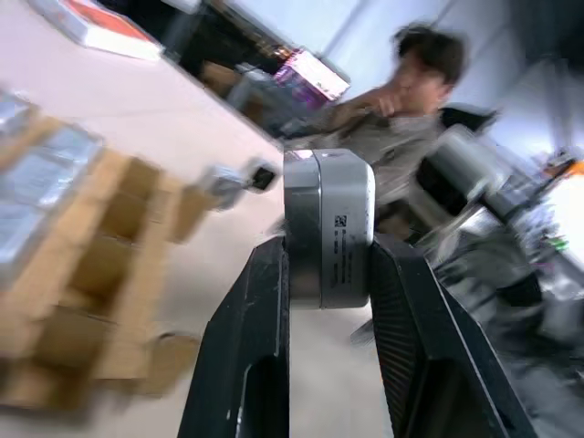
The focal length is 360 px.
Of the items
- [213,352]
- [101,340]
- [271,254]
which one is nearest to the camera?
[213,352]

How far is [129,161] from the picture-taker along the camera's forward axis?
254 mm

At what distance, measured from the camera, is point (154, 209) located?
0.764ft

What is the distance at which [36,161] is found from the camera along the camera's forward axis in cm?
18.6

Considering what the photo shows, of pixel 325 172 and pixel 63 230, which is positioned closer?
pixel 325 172

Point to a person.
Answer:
(401, 101)

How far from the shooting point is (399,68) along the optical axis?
103.8 centimetres

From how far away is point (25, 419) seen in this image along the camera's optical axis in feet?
0.51

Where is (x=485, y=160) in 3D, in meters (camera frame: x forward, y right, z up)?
(0.203, 0.110, 0.034)

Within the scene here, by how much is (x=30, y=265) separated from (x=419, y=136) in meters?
0.98

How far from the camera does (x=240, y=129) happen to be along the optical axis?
71.3 cm

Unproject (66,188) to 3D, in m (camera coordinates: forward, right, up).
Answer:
(0.183, -0.116, 0.016)

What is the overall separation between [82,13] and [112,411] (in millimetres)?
625

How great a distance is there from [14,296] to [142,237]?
0.236 ft

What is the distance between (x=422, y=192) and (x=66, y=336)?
0.671 ft

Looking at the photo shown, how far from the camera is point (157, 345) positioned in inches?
6.31

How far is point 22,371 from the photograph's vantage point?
0.15m

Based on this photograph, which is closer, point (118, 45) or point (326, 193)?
point (326, 193)
